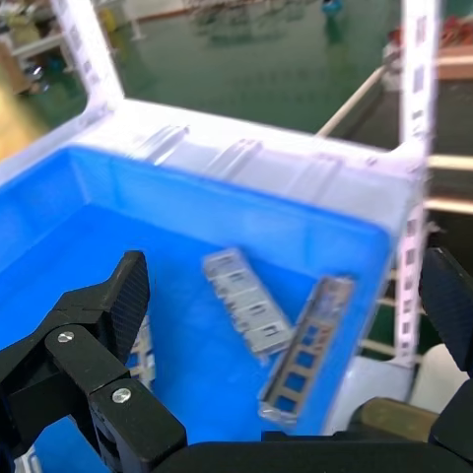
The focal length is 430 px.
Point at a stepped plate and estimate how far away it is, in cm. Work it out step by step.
Position in the image: (245, 300)
Opposite edges: (229, 312), (264, 288)
Apparent span = √((264 - 229)² + (312 - 288)²) = 42 px
Actual span ≈ 3.8 cm
Distance = focal length · actual span / apparent span = 430 · 3.8 / 42 = 38.9 cm
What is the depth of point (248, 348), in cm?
34.6
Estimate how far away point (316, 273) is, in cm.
39.7
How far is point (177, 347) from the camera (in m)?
0.35
